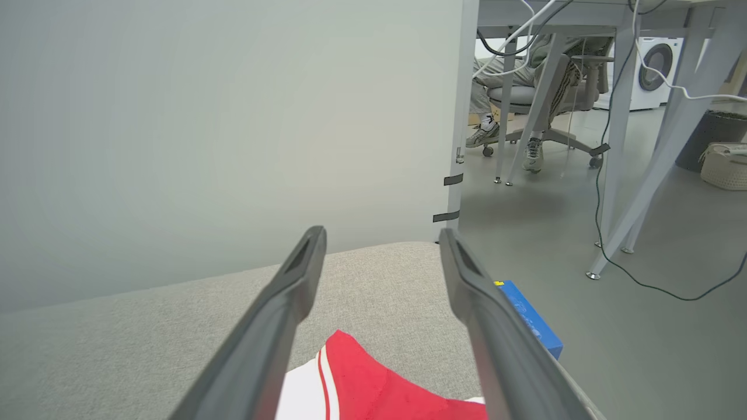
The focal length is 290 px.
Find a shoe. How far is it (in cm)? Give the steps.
Position in the image: (533, 161)
Edges: (530, 171), (538, 138)
Size in the image = √((538 − 530)² + (171 − 138)²) = 34 px
Actual size ≈ 17.0 cm
Depth = focal length × actual size / size in the image = 290 × 17.0 / 34 = 145.0 cm
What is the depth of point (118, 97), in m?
0.451
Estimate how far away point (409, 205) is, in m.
0.645
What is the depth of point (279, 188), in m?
0.573
